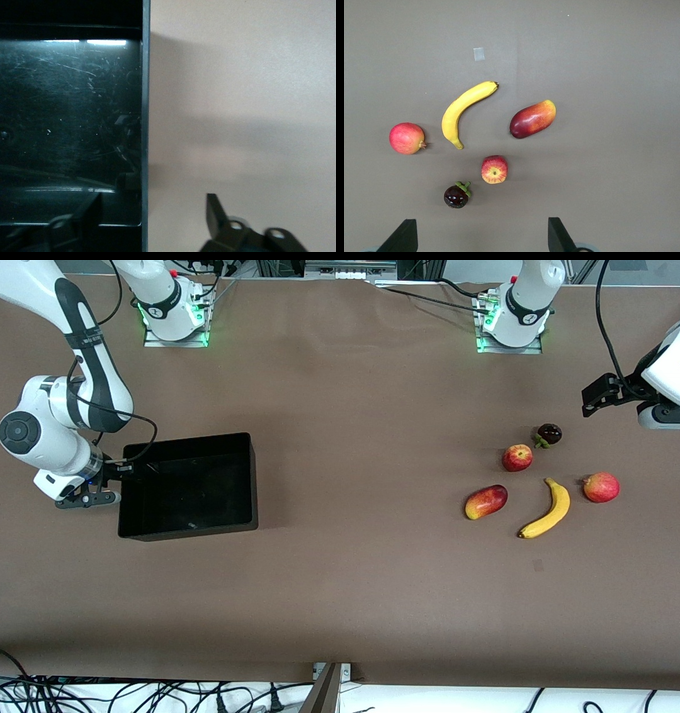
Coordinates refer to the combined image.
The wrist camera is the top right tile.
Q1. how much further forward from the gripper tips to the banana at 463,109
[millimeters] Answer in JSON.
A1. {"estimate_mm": 376}

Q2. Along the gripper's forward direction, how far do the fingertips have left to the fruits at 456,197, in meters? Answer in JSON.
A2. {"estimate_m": 0.372}

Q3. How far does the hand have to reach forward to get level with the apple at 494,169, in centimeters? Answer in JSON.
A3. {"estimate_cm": 35.7}

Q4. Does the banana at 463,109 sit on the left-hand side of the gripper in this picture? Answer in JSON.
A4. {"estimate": true}

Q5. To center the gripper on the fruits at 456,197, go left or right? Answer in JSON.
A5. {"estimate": "left"}

